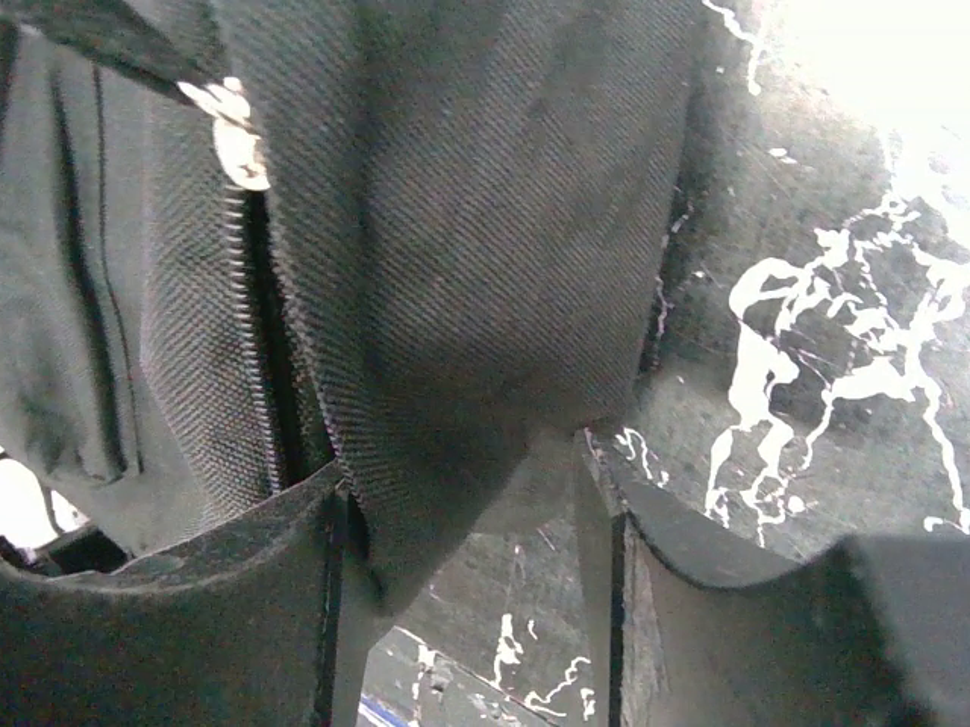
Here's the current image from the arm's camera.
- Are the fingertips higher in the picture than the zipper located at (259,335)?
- No.
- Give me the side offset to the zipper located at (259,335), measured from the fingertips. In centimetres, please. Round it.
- 4 centimetres to the left.
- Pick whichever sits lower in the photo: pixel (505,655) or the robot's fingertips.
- Pixel (505,655).
